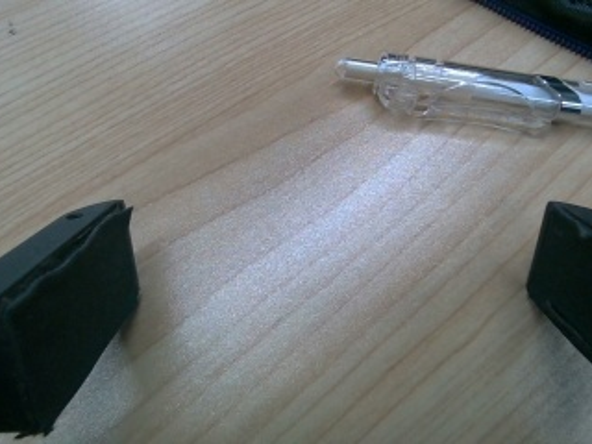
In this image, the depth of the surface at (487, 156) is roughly 11.1 centimeters.
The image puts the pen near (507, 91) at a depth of 10.9 centimeters.
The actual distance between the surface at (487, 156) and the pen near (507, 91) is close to 1.8 centimeters.
